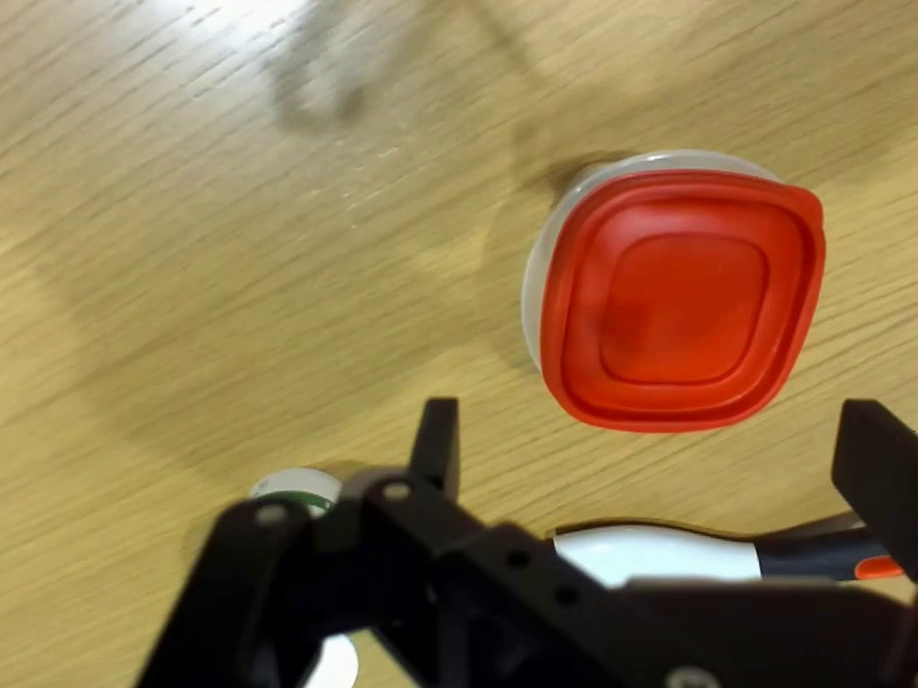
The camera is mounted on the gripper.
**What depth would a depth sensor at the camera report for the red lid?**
29.3cm

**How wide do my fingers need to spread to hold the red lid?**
11.5cm

